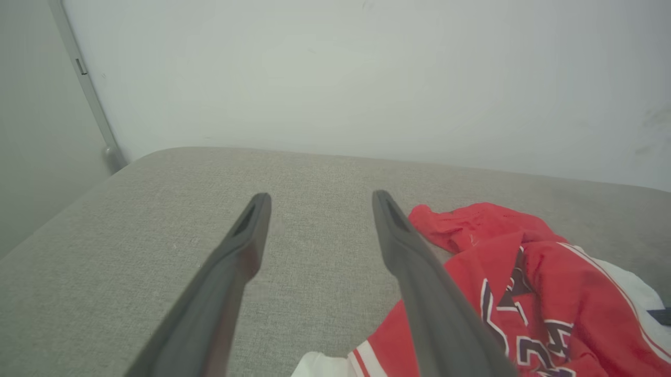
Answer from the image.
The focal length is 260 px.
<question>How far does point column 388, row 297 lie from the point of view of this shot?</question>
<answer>about 23.3 cm</answer>
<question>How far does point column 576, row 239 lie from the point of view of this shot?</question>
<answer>about 31.0 cm</answer>
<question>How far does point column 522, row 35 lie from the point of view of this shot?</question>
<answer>about 50.9 cm</answer>
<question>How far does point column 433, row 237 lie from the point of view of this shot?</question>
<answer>about 28.5 cm</answer>
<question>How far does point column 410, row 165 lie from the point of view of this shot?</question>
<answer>about 46.1 cm</answer>
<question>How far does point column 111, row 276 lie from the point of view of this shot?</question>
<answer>about 23.6 cm</answer>
